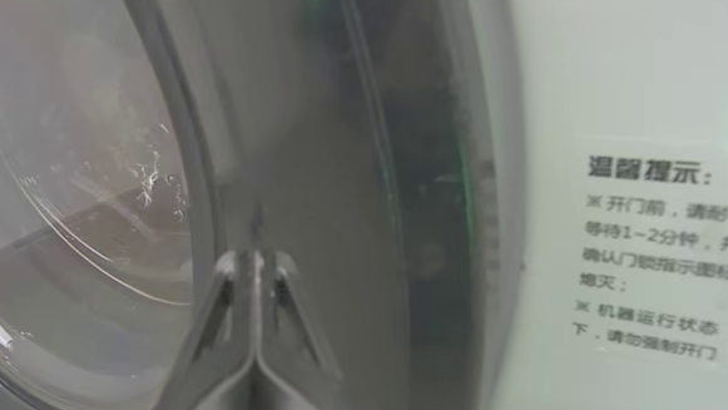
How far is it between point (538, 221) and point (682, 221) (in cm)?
3.2

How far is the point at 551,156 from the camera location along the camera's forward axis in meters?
0.169

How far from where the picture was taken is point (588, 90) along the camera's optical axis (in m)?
0.160

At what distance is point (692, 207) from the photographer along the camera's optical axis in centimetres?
16.2

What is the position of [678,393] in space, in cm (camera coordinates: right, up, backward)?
(8.3, -5.1, -18.1)

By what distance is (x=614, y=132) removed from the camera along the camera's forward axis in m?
0.162

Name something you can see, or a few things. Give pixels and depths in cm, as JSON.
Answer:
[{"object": "washing machine", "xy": [682, 13], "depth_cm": 14.8}]

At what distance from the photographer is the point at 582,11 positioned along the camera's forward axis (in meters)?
0.155

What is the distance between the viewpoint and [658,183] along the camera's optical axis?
16.2 cm

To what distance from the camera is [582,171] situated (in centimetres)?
16.8

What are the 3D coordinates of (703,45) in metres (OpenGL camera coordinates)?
(0.070, 0.033, -0.149)

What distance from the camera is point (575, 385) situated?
191 mm
